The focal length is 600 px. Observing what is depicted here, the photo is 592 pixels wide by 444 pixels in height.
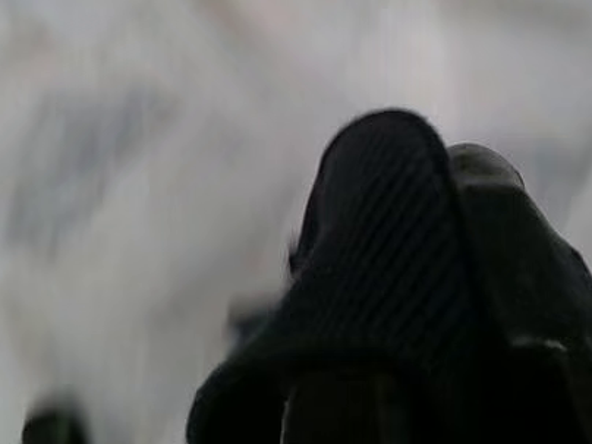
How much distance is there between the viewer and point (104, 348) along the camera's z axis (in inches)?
27.70

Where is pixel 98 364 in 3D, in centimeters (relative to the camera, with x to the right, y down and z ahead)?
(-22.1, 15.8, 70.1)

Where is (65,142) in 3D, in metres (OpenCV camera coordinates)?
(-0.285, -0.099, 0.748)

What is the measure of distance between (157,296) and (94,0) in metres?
0.403

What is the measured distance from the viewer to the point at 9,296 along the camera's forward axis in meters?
0.729

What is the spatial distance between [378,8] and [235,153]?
9.99 inches

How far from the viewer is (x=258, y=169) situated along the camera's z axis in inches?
27.65

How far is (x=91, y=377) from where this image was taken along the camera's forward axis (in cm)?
70.0

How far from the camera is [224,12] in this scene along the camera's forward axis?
2.424 feet

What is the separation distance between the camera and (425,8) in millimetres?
708

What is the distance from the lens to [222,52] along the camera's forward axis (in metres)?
0.731

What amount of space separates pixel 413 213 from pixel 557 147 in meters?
0.672

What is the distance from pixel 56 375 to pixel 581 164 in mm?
645

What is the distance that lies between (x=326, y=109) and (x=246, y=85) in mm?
103

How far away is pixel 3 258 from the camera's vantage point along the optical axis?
743mm

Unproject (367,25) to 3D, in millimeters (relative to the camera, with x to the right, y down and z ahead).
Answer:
(88, -244, 711)

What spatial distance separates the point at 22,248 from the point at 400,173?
2.477ft

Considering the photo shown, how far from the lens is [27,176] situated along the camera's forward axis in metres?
0.750
